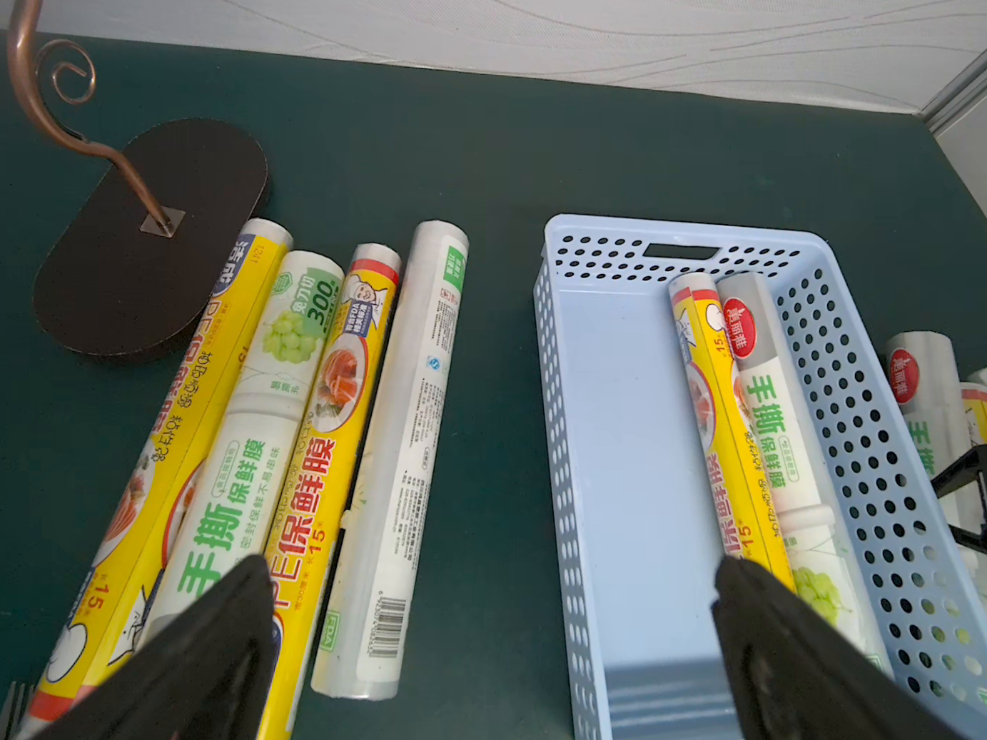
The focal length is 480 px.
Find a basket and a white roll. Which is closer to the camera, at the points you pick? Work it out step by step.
Basket: at (639, 549), depth ≈ 35.4 cm
White roll: at (359, 659), depth ≈ 26.1 cm
Comparison: 26.1 < 35.4
Answer: white roll
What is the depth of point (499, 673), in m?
0.309
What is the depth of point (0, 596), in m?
0.283
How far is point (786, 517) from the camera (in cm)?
34.4
